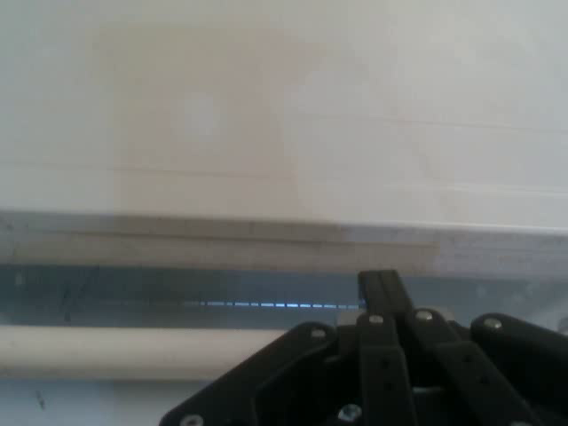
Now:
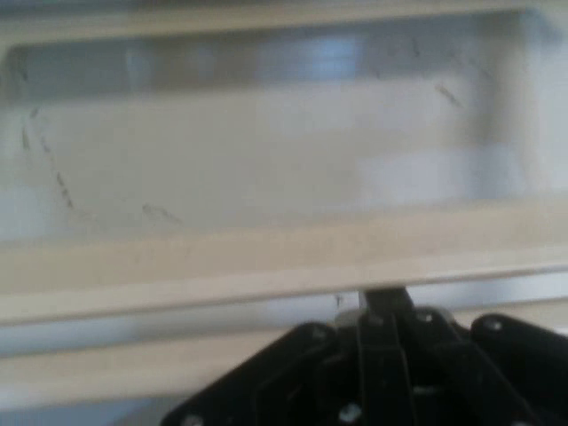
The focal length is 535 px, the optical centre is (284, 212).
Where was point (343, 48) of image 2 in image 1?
hidden
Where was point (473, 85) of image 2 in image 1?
out of view
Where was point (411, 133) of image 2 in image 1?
out of view
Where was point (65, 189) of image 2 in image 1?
out of view
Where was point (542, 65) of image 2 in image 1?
out of view
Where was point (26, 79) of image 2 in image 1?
[43, 408]
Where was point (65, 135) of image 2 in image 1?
out of view
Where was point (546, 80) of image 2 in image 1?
out of view
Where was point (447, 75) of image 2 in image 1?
out of view
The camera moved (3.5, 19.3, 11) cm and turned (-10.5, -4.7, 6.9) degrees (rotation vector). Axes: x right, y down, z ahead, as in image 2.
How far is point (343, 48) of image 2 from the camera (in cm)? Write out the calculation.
Same point in image 1: hidden, so can't triangulate
Depth by eye ~ 39.5 cm
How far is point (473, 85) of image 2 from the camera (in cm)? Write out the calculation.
Same point in image 1: out of view, so can't triangulate
Depth by eye ~ 38.6 cm
